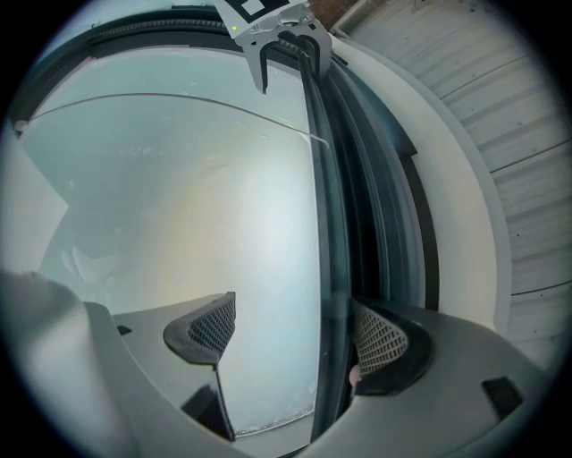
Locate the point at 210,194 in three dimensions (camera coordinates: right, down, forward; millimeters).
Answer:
(-81, -36, 126)

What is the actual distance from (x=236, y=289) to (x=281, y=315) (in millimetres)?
58

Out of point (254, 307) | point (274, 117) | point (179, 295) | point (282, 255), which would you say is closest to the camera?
point (179, 295)

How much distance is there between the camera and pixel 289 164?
18.3cm

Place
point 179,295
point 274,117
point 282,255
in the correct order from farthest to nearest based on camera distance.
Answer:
point 274,117 > point 282,255 > point 179,295

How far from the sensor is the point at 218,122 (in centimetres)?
14.2

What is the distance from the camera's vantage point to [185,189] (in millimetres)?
114

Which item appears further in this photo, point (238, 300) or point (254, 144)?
point (254, 144)

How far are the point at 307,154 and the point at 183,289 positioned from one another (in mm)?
244

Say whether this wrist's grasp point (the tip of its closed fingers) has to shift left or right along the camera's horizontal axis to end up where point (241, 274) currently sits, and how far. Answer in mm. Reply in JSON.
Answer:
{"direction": "left", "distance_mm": 40}

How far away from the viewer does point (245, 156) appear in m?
0.153

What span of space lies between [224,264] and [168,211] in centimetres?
7.6

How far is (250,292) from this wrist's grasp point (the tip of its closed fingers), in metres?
0.039

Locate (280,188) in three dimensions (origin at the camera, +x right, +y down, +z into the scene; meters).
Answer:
(-0.011, -0.053, 0.168)

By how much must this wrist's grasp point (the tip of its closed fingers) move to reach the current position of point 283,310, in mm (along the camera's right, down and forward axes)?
(1, 38, 31)

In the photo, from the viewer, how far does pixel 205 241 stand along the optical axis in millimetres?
116

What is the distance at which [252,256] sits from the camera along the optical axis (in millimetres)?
135

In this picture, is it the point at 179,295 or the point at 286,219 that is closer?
the point at 179,295

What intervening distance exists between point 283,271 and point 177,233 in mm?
116

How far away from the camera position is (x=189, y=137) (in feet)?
0.396

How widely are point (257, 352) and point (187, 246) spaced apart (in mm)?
133

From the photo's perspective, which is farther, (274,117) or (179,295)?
(274,117)

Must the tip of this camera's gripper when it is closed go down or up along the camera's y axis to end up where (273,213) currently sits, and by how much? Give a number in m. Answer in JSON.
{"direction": "up", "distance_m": 0.072}

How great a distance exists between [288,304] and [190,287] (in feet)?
0.337

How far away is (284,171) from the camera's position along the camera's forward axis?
177 mm

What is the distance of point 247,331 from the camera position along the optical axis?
4.55 inches

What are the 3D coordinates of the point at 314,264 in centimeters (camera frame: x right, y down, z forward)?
(3.3, 4.5, 16.9)
